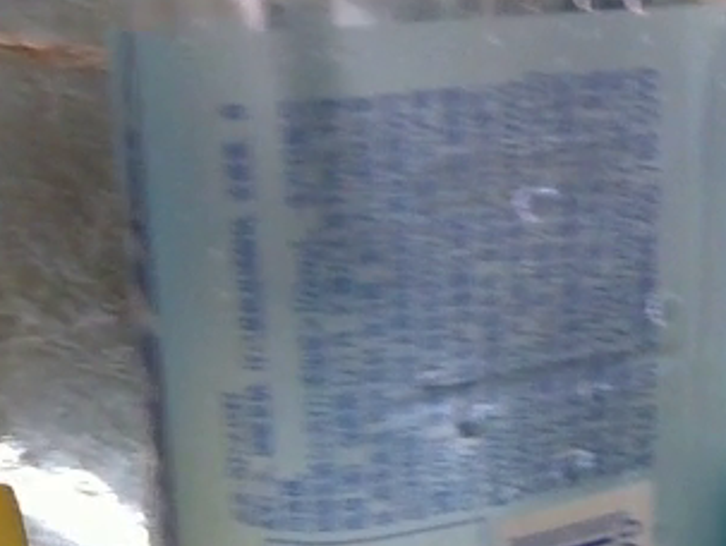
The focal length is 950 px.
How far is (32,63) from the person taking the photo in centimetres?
10.9

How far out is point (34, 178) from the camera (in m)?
0.113

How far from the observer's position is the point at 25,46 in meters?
0.108

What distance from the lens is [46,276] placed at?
0.116 meters

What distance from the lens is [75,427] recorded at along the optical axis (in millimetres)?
123

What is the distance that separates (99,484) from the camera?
12.5cm

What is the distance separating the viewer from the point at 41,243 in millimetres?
115

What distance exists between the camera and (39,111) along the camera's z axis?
0.363ft
